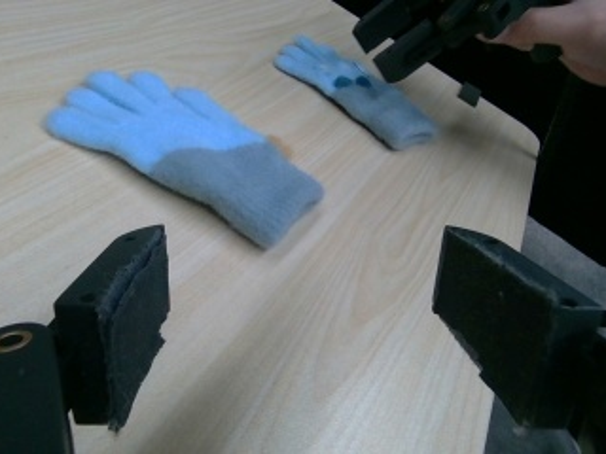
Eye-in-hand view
Compute the depth of point x=180, y=23 in camera coordinates. Use centimetres. Format: JSON
Answer: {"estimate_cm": 29.5}
Along the viewing direction, how far away is point x=593, y=74? Use centimetres. Format: JSON
Answer: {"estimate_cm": 30.5}
I'm trying to figure out if point x=228, y=108 or point x=175, y=420 is closer to the camera. Which? Format: JSON
Answer: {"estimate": "point x=175, y=420"}
I wonder if point x=55, y=214 is further away from the camera than point x=294, y=53. Format: JSON
Answer: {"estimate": false}
depth from camera for point x=516, y=379
Use centimetres. Format: JSON
Answer: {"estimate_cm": 7.9}
Measure how far point x=180, y=23 and point x=175, y=420 are from each other. Use centimetres. Format: JSON
Answer: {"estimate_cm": 27.5}
Length of the straight line joining point x=55, y=214 and point x=516, y=379? Use centimetres. Format: JSON
Answer: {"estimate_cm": 16.2}
